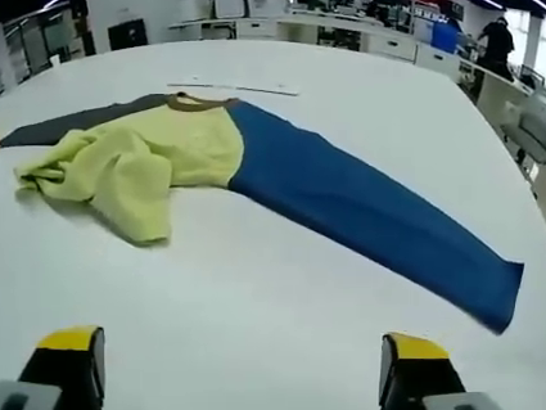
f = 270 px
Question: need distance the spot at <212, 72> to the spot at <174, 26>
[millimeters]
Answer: I get 2371 millimeters.

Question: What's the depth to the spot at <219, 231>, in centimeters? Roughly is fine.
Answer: The camera is 22 centimeters from the spot at <219, 231>.

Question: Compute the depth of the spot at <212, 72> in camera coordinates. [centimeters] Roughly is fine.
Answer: It's 57 centimeters away.

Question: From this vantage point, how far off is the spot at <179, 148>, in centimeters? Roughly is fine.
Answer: 26 centimeters.

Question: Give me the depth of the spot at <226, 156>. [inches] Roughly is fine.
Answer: 11 inches.

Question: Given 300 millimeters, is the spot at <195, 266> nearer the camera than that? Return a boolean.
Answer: true

